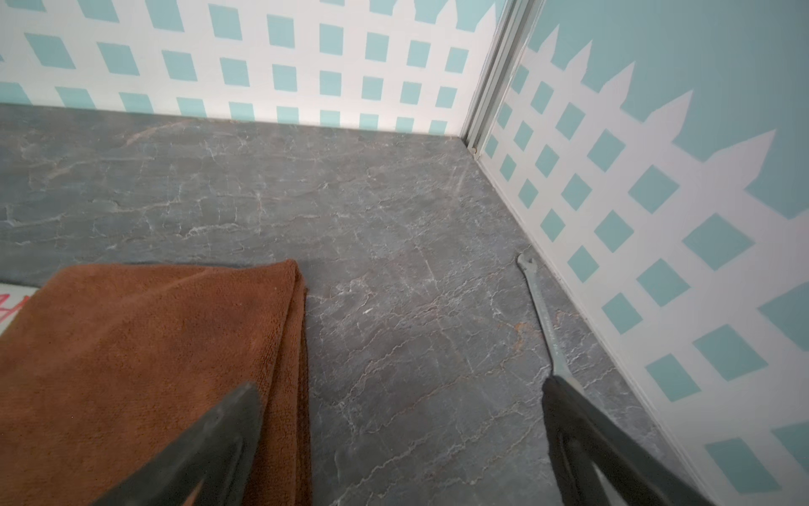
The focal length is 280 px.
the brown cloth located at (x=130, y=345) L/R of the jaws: left
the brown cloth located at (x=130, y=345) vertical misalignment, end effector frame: down 0.8 in
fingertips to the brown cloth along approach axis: 1.9 in
